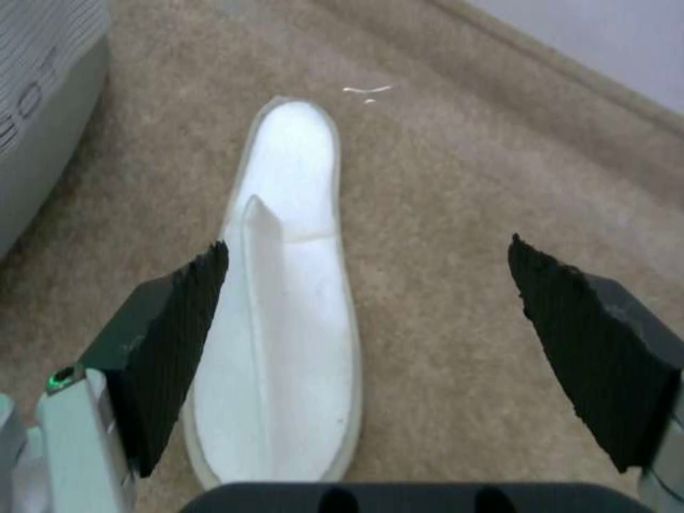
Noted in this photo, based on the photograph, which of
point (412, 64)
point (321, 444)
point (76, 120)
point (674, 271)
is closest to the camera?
point (321, 444)

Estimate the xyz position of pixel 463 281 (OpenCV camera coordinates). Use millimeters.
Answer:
(106, 16, 298)

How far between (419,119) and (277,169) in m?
0.180

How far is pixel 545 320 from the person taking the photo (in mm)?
104

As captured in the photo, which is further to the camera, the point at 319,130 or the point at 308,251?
the point at 319,130

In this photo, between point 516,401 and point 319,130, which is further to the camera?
point 319,130

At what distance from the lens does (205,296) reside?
108mm

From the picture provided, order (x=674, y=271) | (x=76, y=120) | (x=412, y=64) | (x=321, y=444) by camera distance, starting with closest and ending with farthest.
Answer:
(x=321, y=444), (x=76, y=120), (x=674, y=271), (x=412, y=64)

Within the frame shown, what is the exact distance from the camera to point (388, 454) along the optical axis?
228mm

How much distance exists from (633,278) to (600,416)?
0.319 metres

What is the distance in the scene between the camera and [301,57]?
0.413 meters

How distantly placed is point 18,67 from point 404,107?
33.1cm

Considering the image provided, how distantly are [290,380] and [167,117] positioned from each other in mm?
236

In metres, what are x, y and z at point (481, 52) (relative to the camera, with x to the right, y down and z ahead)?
(0.198, -0.214, 0.483)

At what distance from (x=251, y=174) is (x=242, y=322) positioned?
0.122 meters

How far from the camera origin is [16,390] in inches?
8.30

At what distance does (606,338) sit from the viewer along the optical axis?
0.272ft

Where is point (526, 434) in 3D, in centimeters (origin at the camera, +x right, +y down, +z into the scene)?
(13.2, 9.5, 24.3)

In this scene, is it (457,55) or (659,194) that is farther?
(457,55)

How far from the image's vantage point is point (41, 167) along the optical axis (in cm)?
23.3

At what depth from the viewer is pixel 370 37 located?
0.457 meters

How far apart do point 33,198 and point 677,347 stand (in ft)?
1.054

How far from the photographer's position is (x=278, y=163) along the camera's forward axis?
309 mm
